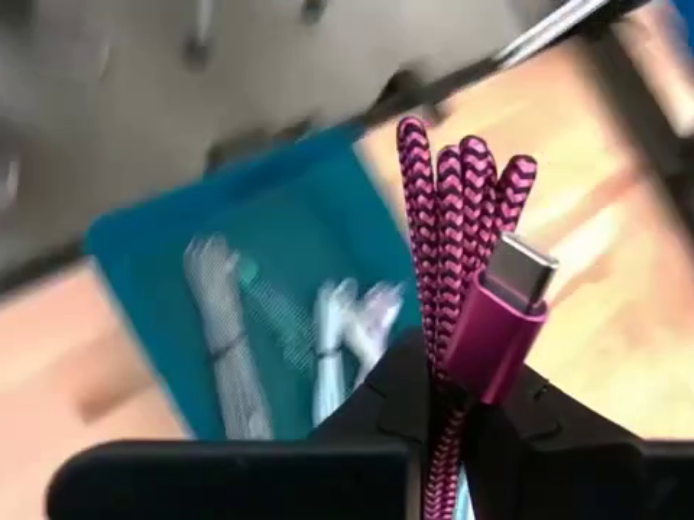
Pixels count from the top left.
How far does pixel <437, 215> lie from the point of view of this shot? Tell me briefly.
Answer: The range from the camera to pixel <437, 215> is 81mm.
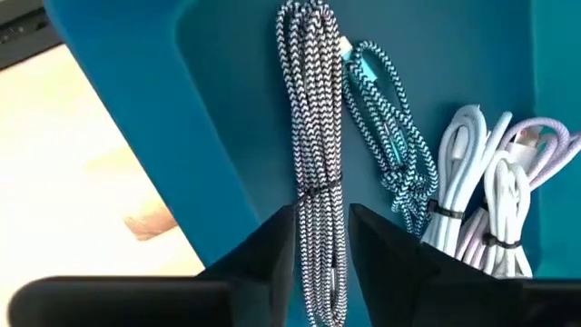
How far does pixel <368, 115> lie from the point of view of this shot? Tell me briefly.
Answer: The range from the camera to pixel <368, 115> is 140mm.
